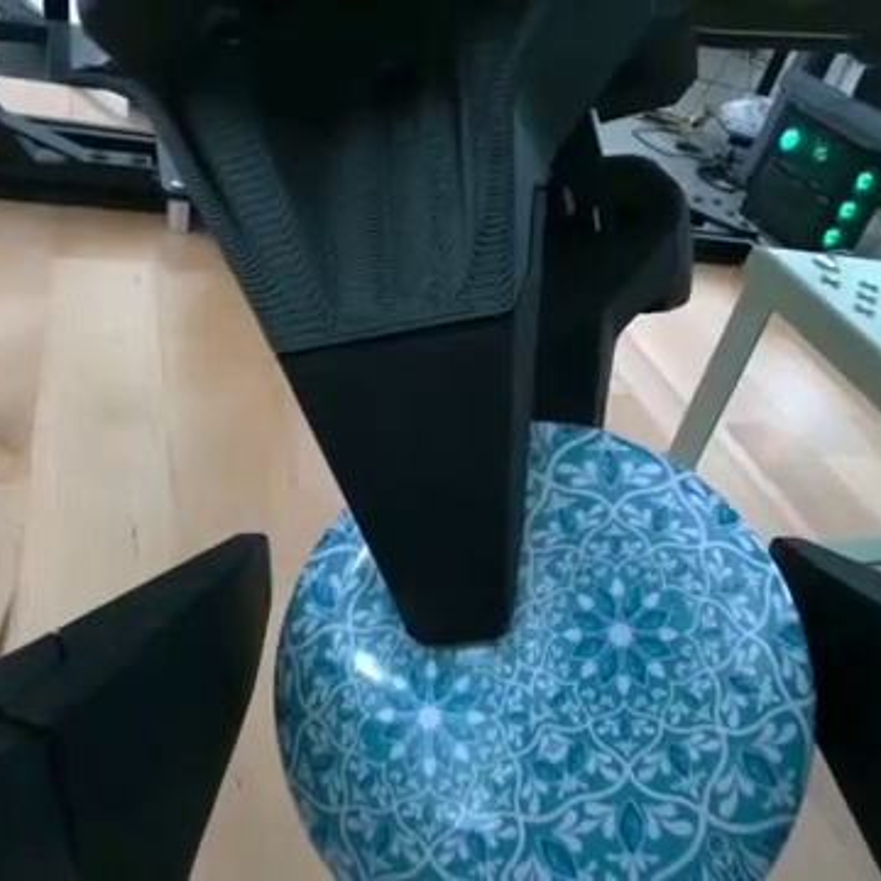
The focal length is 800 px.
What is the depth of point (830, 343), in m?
0.22
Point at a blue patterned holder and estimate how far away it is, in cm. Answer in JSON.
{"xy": [583, 750], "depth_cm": 8.2}
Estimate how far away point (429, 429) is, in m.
0.08
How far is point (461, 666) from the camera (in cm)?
8.7
